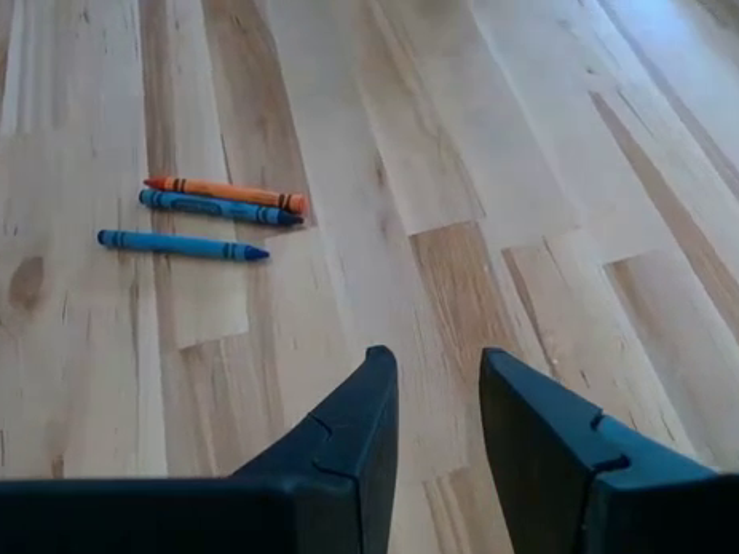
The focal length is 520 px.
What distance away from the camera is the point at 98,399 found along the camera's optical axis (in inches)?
9.62

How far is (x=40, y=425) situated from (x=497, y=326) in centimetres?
21.5

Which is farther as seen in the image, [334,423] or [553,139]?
[553,139]

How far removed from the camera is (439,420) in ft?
0.748

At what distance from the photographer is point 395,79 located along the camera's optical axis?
32.7 cm

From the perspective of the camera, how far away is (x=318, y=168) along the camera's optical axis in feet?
0.979

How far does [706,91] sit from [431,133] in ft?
0.564

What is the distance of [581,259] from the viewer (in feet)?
0.851

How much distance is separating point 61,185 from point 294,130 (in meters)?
0.137

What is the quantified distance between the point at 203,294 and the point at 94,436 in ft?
0.261

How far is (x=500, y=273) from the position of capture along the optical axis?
25.9cm

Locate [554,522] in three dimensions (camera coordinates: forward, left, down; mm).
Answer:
(67, -25, 33)

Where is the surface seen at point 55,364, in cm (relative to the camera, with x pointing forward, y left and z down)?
(25.4, 15.0, 4.2)

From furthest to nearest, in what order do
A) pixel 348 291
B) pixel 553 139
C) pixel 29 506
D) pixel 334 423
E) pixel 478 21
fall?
pixel 478 21, pixel 553 139, pixel 348 291, pixel 334 423, pixel 29 506

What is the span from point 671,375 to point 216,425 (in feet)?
0.681

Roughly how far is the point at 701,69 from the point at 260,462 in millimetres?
369

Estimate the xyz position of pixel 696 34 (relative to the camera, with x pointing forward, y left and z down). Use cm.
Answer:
(32.9, -21.6, -16.0)

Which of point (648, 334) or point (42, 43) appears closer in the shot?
point (648, 334)

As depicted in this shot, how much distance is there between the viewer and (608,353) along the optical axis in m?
0.236

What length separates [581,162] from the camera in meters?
0.288

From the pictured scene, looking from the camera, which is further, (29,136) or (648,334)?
(29,136)

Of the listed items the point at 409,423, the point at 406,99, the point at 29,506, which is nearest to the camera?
the point at 29,506

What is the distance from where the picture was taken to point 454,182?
11.31 inches
